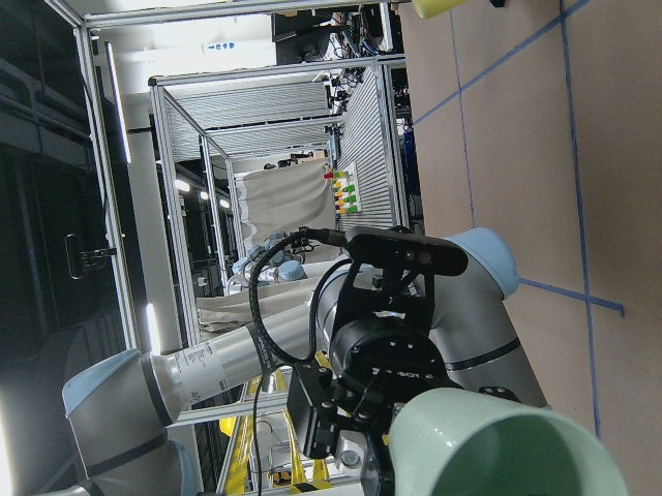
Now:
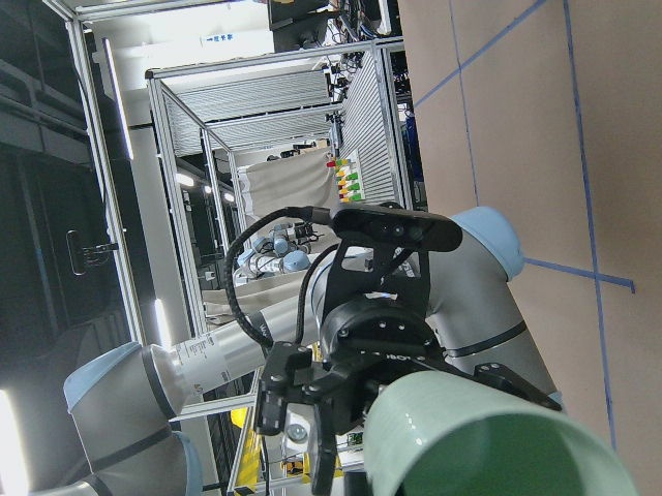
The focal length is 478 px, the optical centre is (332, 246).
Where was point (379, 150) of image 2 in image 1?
[377, 164]
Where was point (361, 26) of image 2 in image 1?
[363, 42]
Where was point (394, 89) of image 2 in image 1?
[394, 105]
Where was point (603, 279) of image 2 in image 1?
[594, 302]
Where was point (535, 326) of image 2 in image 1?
[528, 342]
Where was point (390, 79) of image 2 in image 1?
[390, 94]
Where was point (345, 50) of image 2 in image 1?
[347, 65]
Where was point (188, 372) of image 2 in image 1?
[187, 380]
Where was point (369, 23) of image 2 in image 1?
[371, 39]
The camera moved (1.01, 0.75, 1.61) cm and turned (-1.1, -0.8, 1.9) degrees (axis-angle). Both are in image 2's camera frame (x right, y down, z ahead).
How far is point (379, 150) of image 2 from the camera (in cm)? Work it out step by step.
Same point in image 1: (377, 164)
Lens distortion: small
Corrected for the turn = (377, 164) rotated by (1.1, 0.8, -1.9) degrees = (381, 153)
Parallax in y = 153 − 150 = 3 px, too small to triangulate
Estimated depth ≈ 226.3 cm
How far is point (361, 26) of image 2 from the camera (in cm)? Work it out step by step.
Same point in image 1: (363, 42)
Lens distortion: small
Corrected for the turn = (363, 42) rotated by (1.1, 0.8, -1.9) degrees = (363, 30)
Parallax in y = 30 − 26 = 4 px, too small to triangulate
Estimated depth ≈ 203.2 cm
